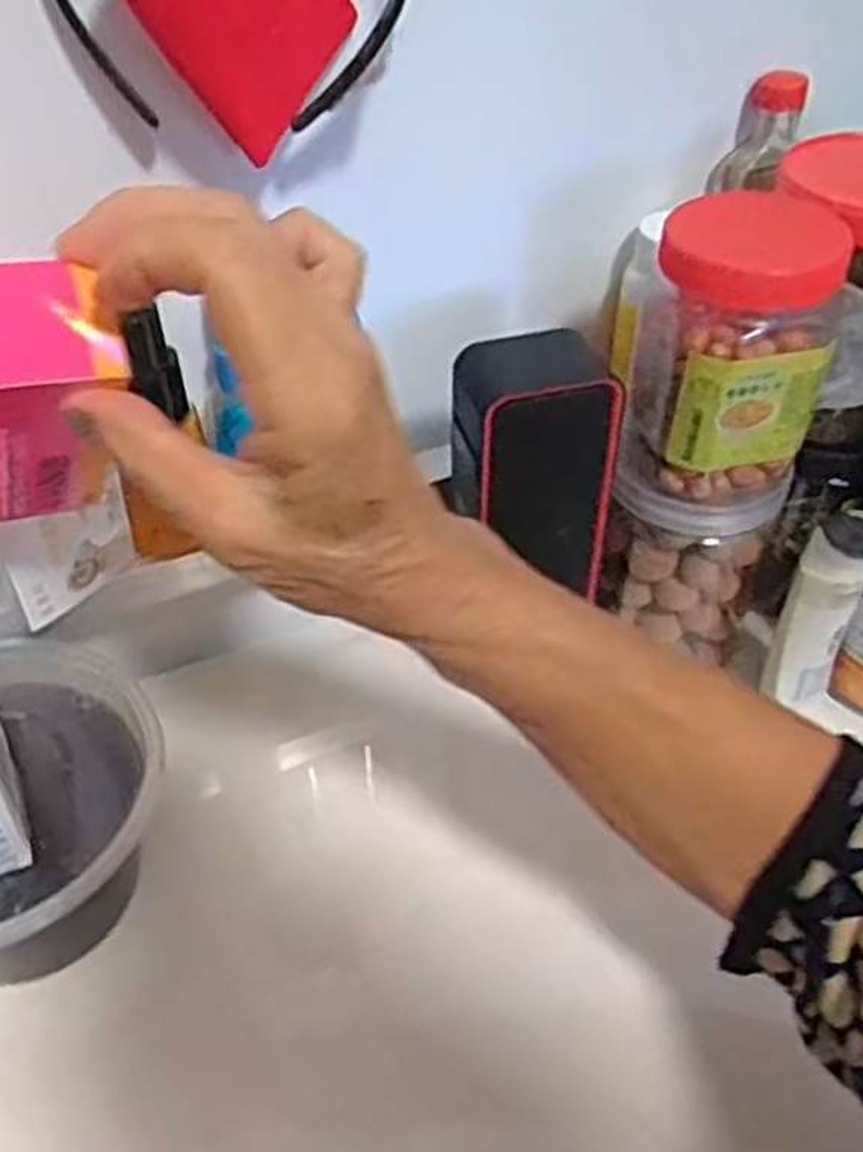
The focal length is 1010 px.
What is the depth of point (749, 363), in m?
0.399
